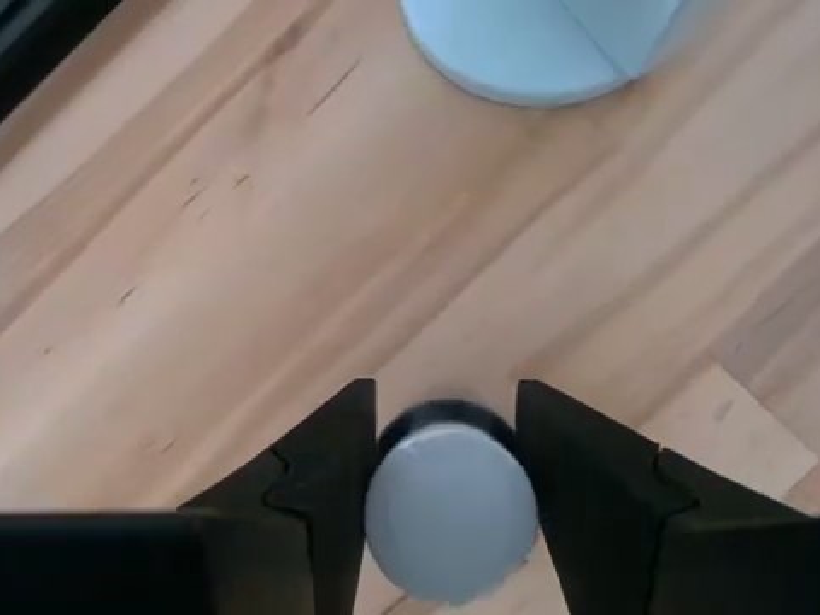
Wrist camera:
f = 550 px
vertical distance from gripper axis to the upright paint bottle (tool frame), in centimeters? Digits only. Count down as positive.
0.2
